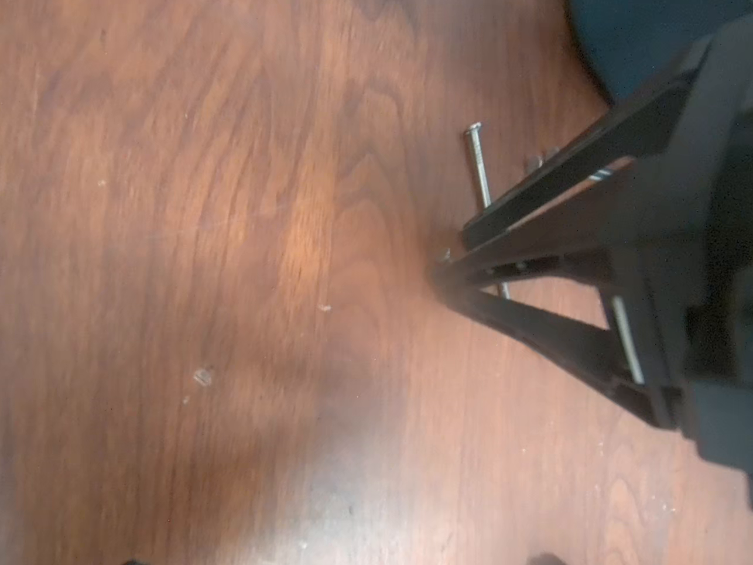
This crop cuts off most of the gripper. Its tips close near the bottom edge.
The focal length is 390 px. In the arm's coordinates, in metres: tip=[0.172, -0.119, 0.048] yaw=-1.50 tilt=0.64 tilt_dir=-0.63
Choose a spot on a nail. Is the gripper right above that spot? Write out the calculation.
Nail: pixel (479, 168)
Going straight down, the gripper lands at: (294, 505)
Gap right in the picture ~ 0.079 m
Gap up in the picture ~ 0.117 m
Picture right, in the arm's axes = (cos(yaw), sin(yaw)) = (cos(-1.50), sin(-1.50)) = (0.071, -0.997)
Picture up, in the arm's axes = (-sin(yaw), cos(yaw)) = (0.997, 0.071)
Move = gap right * picture right + gap up * picture up = 0.079 * (0.071, -0.997) + 0.117 * (0.997, 0.071) = (0.122, -0.070) m
Goal = tip + move = (0.172, -0.119) + (0.122, -0.070) = (0.294, -0.189) m
Distance to move = sqrt(0.122**2 + (-0.070)**2) = 0.141 m
Lined up (within 0.02 m)? 0.141 >= 0.02, so no
